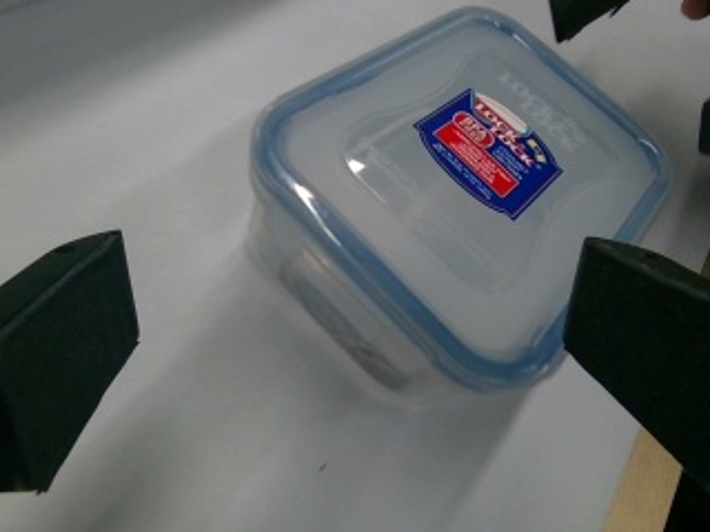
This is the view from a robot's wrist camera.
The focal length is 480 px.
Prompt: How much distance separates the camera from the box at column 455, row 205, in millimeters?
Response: The box at column 455, row 205 sits about 123 millimeters away.

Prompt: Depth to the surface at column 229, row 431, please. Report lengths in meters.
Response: 0.129 meters.

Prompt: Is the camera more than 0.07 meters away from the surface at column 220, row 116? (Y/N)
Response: Y

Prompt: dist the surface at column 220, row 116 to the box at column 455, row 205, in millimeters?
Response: That's roughly 104 millimeters.

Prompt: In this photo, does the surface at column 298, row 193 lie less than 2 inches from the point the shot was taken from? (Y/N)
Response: N

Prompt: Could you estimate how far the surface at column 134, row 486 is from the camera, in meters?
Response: 0.115 meters.

